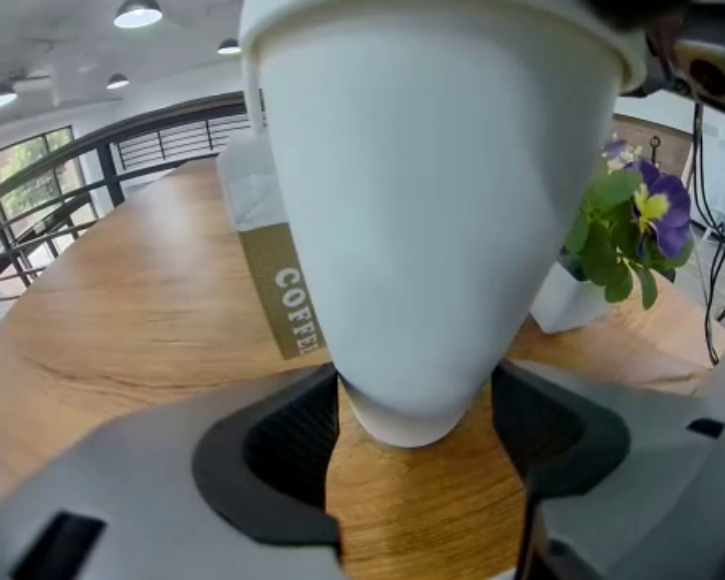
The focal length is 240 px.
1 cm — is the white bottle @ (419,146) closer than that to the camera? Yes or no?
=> No.
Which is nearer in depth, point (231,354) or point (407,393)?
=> Point (407,393).
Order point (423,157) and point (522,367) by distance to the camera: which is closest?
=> Point (423,157).
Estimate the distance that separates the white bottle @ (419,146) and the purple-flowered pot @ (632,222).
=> 14.5 cm.
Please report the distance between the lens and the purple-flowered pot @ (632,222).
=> 7.7 cm.
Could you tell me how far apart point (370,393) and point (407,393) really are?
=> 1.5 cm.
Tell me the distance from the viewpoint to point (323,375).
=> 8.6 cm.
